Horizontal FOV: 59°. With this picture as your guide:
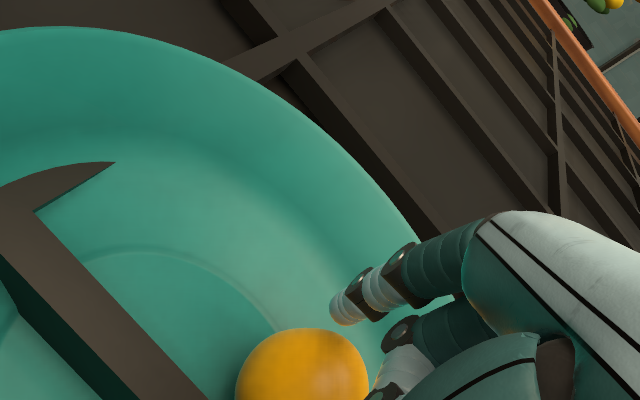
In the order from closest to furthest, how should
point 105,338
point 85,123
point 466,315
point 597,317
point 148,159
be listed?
point 597,317 < point 466,315 < point 105,338 < point 85,123 < point 148,159

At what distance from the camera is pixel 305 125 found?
227 mm

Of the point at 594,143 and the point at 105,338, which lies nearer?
the point at 105,338

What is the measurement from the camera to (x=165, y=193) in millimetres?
208

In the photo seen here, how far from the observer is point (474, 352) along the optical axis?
0.081m

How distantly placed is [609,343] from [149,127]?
16.6 cm

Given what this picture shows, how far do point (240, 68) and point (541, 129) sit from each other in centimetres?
55.8

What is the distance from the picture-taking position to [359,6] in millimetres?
466

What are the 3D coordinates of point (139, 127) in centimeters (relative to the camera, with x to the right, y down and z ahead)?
(-6.2, -2.5, 19.6)

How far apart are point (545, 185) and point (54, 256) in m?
0.627

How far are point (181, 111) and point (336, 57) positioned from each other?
24.7cm

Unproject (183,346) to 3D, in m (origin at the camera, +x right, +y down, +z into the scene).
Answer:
(-0.046, 0.049, 0.190)

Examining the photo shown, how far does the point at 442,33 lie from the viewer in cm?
71.0

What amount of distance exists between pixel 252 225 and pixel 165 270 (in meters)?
0.043

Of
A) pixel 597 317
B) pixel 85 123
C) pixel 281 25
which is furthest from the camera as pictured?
pixel 281 25

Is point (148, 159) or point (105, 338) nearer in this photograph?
point (105, 338)

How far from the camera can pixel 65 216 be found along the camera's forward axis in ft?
0.577

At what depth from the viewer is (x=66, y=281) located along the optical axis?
15.8 cm

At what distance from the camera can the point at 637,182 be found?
114.7 cm

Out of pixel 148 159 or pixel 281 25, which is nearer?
pixel 148 159

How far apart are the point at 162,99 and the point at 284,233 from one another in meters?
0.076

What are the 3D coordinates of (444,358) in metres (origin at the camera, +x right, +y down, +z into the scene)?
(0.031, 0.039, 0.140)

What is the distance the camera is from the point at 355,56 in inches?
18.06
